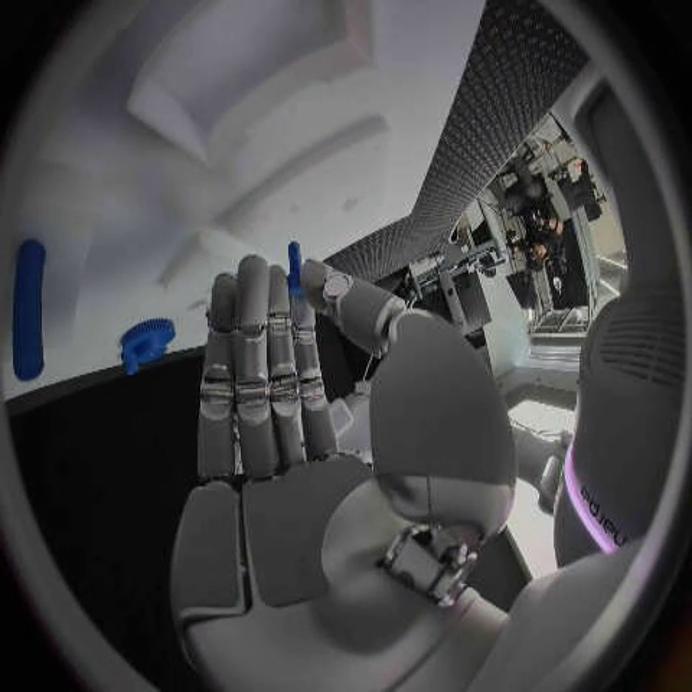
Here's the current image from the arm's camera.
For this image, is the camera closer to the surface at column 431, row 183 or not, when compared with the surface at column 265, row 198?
No
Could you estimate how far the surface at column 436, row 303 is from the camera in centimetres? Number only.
120.5
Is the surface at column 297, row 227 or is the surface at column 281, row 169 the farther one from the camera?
surface at column 297, row 227
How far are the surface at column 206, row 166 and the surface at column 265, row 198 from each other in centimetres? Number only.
4.6
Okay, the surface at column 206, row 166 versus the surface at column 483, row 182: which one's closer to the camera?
surface at column 206, row 166
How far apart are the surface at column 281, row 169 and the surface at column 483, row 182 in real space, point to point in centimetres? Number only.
29.4
